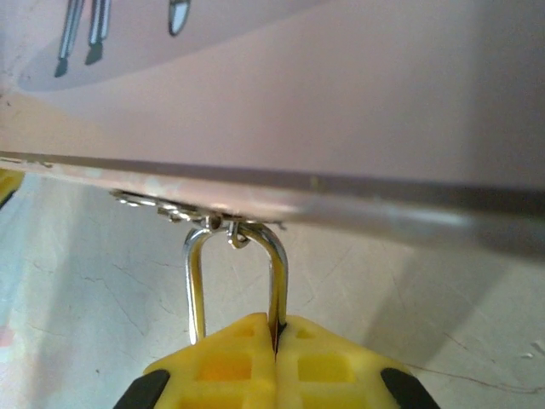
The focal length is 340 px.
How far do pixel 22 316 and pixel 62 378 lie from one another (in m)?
0.109

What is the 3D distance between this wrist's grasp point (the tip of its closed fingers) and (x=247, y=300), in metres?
0.050

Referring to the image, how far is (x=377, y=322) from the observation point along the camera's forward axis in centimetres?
10.6

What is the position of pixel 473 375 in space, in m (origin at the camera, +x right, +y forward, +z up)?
(0.055, 0.089, -0.046)

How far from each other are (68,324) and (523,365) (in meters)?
0.278

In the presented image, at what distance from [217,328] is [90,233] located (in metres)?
0.143

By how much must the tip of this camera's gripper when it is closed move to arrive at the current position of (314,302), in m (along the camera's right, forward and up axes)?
(0.015, 0.028, 0.000)

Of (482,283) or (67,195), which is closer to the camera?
(482,283)

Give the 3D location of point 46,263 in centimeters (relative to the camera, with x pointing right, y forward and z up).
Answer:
(-19.5, 29.2, -5.1)

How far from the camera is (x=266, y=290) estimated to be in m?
0.136

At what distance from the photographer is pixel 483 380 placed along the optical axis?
88 mm

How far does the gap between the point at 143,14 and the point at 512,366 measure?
0.362 feet

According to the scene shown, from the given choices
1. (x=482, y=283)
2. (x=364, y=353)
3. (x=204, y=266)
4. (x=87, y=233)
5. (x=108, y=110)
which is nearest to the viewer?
(x=108, y=110)

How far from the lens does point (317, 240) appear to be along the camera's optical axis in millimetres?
123

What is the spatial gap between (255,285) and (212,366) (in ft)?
0.222

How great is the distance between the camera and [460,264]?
0.093 m

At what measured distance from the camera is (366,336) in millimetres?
108

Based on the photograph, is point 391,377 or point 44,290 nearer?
point 391,377

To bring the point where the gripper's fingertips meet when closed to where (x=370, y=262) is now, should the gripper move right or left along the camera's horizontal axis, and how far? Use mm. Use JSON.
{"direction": "right", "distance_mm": 32}

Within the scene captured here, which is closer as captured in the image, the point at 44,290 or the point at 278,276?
the point at 278,276

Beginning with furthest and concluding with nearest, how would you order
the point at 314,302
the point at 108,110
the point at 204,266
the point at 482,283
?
the point at 204,266, the point at 314,302, the point at 482,283, the point at 108,110

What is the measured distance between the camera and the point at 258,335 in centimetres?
7.8

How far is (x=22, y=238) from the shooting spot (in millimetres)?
338

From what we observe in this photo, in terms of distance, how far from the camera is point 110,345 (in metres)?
0.211

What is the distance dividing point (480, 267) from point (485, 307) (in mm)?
10

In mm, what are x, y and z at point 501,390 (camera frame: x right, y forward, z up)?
(60, 85, -47)

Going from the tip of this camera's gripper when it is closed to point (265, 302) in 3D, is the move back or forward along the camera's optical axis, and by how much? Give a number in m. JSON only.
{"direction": "forward", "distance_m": 0.043}
